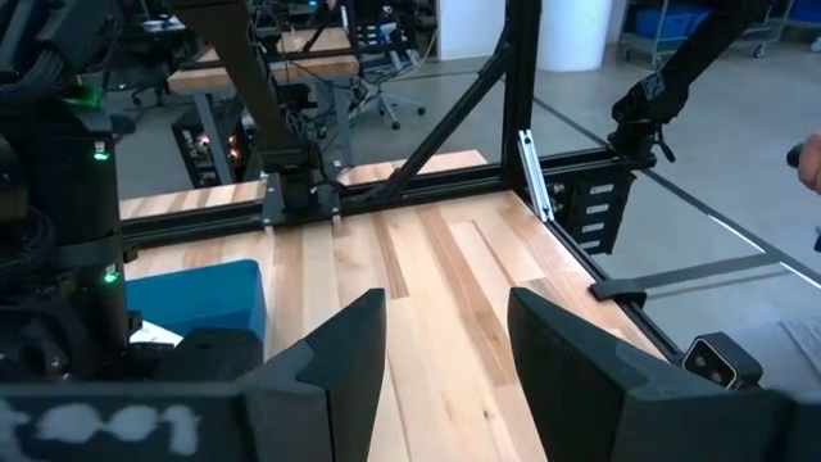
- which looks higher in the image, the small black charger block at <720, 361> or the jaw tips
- In the image, the jaw tips appear higher than the small black charger block at <720, 361>.
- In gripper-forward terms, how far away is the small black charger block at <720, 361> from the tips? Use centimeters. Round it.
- The forward offset of the small black charger block at <720, 361> from the gripper's fingertips along the tool axis is 20 cm.
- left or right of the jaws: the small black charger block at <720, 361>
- For alignment with the small black charger block at <720, 361>, the direction of travel is right.
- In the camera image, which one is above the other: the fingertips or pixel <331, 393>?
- The fingertips appear above pixel <331, 393> in the camera image.
